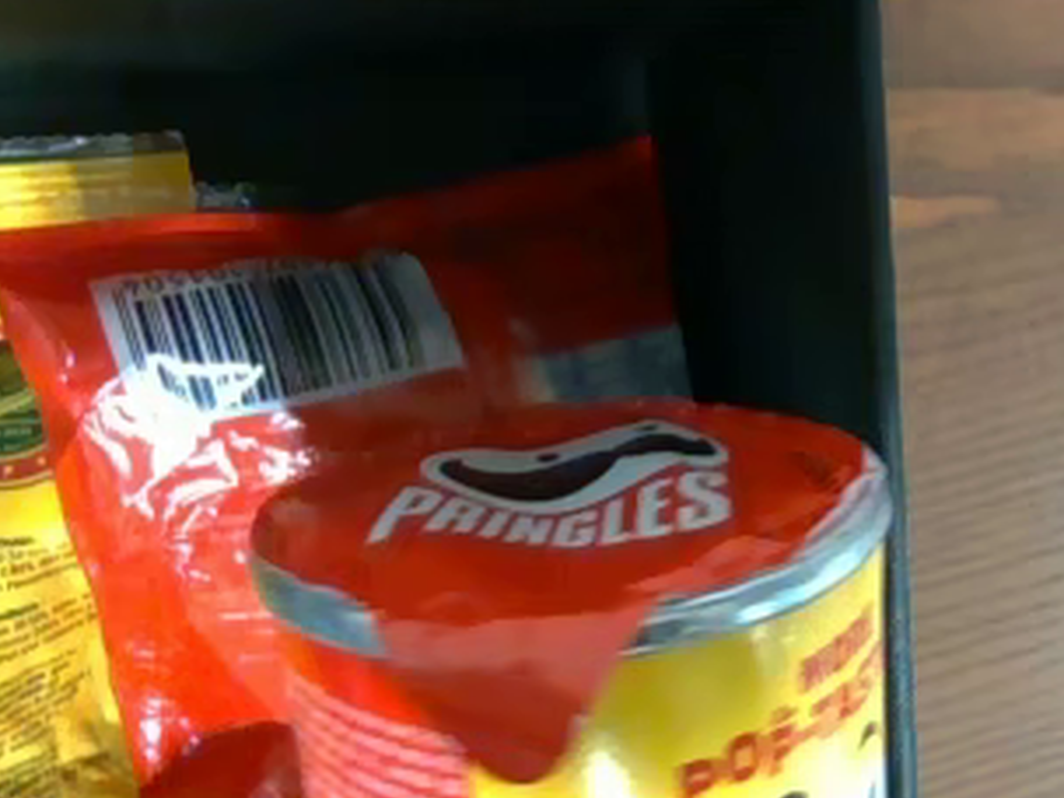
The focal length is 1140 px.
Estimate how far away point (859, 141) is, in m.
0.132
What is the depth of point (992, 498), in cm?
24.1
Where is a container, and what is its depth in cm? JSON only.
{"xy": [575, 586], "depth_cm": 10.3}
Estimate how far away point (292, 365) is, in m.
0.146
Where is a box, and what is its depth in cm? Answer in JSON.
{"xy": [407, 12], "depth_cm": 14.2}
